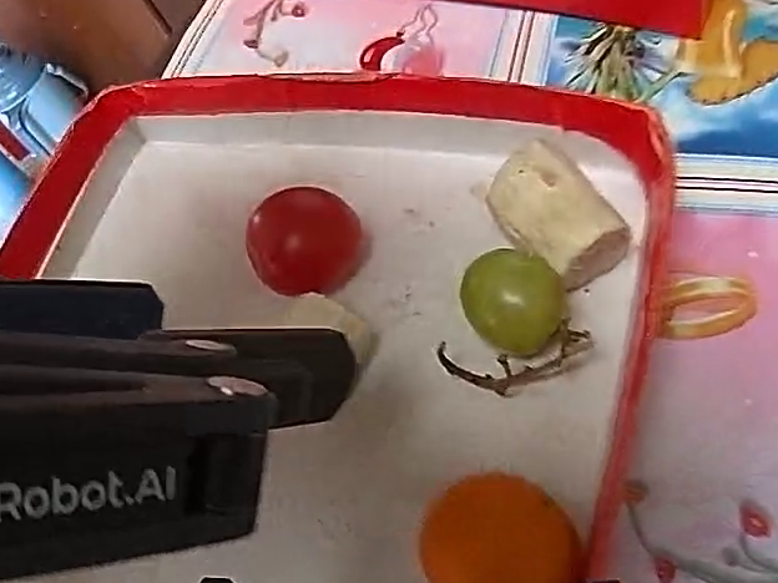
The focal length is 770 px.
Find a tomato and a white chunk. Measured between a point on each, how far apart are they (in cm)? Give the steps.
Tomato: pixel (306, 241), depth ≈ 20.6 cm
White chunk: pixel (547, 207), depth ≈ 19.1 cm
Offset in the image plane ≈ 6.4 cm
Depth offset = 20.6 - 19.1 = 1.5 cm
Distance = √(offset in the image plane² + depth offset²) = √(6.4² + 1.5²) = 6.6 cm
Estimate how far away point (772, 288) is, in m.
0.195
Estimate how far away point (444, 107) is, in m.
0.224
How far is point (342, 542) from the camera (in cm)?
19.5
